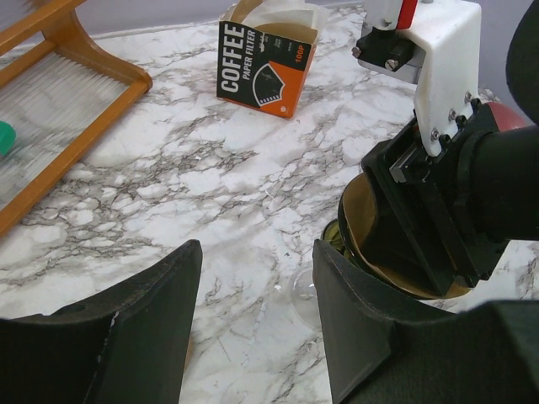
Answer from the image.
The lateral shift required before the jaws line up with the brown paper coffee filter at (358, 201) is 66 millimeters right.
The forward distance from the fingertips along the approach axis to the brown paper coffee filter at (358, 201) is 66 millimeters.
